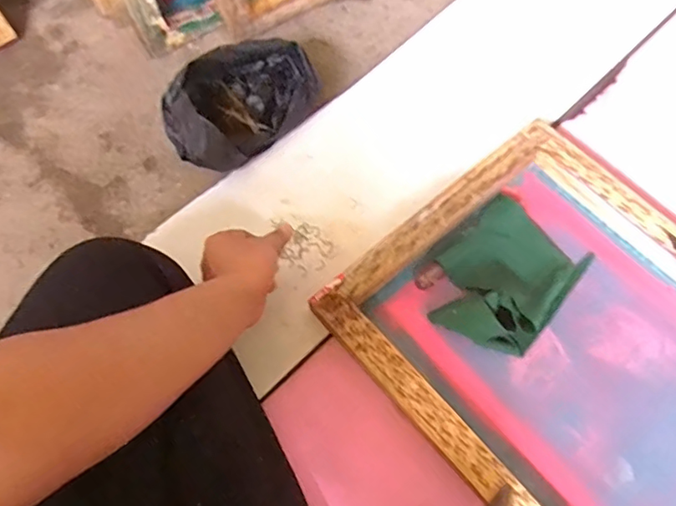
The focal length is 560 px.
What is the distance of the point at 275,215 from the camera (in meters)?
0.688

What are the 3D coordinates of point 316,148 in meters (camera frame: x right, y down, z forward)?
(-0.028, -0.137, 0.732)

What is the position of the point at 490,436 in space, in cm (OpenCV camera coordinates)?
(15.8, 19.0, 58.1)

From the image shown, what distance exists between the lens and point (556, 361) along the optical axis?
0.606m

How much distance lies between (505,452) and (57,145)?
67.5cm

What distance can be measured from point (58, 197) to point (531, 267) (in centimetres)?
59.1

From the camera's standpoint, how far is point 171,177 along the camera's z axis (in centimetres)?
73.5

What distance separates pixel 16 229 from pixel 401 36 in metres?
0.582

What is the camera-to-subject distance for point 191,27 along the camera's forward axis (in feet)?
2.622

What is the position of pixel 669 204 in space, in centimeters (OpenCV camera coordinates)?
(41.1, -5.9, 69.4)

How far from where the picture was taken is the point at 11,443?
0.329 m

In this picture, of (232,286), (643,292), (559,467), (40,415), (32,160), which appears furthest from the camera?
(32,160)

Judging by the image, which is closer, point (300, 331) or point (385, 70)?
point (300, 331)

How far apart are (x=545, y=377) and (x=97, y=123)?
0.659 meters

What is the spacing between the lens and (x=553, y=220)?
0.674 meters

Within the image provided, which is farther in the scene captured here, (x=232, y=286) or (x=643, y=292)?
(x=643, y=292)

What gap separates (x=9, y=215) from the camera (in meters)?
0.718

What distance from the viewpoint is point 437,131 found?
0.737 m

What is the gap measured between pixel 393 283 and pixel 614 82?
406 millimetres

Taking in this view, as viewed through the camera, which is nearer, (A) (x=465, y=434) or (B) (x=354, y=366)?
(A) (x=465, y=434)

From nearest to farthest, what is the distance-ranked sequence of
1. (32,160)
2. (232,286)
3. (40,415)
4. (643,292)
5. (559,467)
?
(40,415), (232,286), (559,467), (643,292), (32,160)

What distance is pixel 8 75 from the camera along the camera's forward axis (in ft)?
2.616

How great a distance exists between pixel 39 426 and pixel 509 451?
0.436 metres
